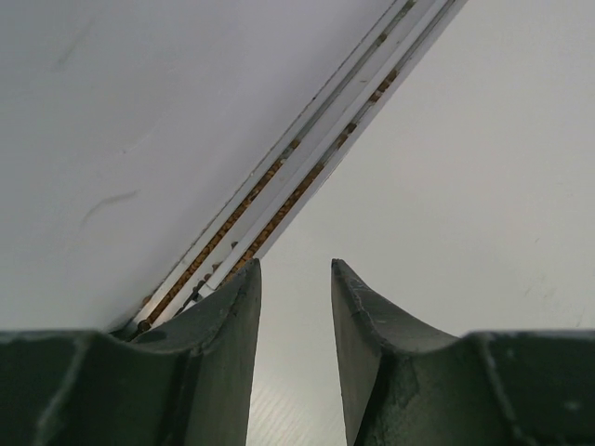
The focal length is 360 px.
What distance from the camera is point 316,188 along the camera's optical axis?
32.9 centimetres

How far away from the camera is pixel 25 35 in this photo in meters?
0.111

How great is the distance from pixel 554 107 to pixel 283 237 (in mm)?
280

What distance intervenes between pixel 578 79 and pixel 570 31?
5.0 centimetres

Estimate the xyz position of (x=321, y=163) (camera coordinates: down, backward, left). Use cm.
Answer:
(-5.8, -34.3, -2.0)

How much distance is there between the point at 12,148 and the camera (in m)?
0.133

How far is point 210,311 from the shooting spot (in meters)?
0.091

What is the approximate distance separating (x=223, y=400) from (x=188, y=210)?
25.2 cm

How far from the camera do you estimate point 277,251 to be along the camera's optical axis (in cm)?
31.8

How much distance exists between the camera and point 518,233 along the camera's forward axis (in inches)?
12.44

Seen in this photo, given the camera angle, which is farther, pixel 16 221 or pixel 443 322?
pixel 443 322

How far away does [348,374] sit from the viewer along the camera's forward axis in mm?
98

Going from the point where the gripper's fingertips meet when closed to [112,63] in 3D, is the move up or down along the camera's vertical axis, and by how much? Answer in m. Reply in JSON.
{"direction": "up", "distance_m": 0.083}

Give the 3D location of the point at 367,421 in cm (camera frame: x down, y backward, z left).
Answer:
(4.0, -7.3, -1.4)

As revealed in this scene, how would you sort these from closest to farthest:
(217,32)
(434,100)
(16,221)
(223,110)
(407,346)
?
(407,346)
(16,221)
(217,32)
(223,110)
(434,100)

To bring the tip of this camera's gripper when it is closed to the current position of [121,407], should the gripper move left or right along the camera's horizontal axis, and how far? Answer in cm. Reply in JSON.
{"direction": "left", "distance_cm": 1.8}

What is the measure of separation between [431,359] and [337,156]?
303 millimetres

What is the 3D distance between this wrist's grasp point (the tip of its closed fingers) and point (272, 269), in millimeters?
169

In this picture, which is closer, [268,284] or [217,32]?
[217,32]

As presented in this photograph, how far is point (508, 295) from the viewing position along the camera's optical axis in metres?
0.308

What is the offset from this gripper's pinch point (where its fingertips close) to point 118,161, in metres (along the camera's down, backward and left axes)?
(-0.051, -0.039, 0.093)

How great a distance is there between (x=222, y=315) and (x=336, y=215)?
24.0 cm

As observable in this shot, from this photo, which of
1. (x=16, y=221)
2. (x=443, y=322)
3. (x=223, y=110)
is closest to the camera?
(x=16, y=221)

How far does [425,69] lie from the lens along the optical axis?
13.42 inches

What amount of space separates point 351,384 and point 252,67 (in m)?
0.213

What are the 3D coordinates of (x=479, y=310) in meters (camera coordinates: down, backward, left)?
(0.074, -0.307, -0.153)

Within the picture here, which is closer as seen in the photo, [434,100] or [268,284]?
[268,284]
